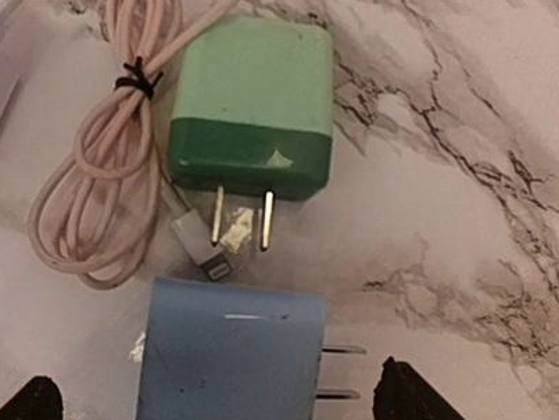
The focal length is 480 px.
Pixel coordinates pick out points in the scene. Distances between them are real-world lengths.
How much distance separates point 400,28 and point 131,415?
0.15 m

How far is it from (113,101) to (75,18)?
4.8 cm

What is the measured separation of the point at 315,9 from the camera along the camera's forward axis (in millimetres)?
151

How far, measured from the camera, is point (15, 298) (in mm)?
124

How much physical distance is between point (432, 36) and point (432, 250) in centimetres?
7.4

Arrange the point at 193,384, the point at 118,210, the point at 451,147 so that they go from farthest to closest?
the point at 451,147
the point at 118,210
the point at 193,384

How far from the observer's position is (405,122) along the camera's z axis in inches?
5.92

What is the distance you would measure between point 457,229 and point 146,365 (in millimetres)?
103

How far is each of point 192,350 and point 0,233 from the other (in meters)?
0.07

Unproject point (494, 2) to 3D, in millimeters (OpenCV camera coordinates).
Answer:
(88, -79, 165)

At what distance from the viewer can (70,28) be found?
13.7cm

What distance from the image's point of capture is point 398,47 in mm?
154

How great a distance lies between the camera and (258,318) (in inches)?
4.30

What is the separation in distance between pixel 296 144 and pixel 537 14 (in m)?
0.13

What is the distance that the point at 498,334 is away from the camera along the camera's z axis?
0.482 ft

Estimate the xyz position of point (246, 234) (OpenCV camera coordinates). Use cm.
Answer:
(-1.0, 0.7, 13.7)

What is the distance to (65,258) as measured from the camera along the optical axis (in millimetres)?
125

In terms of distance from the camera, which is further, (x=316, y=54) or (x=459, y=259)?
(x=459, y=259)

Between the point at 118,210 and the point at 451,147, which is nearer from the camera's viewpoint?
the point at 118,210

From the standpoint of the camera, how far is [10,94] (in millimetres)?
124

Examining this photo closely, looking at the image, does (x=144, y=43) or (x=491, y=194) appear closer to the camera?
(x=144, y=43)

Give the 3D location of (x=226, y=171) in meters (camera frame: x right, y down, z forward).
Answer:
(-0.013, -0.009, 0.115)

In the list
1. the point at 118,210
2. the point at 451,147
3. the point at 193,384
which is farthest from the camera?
the point at 451,147
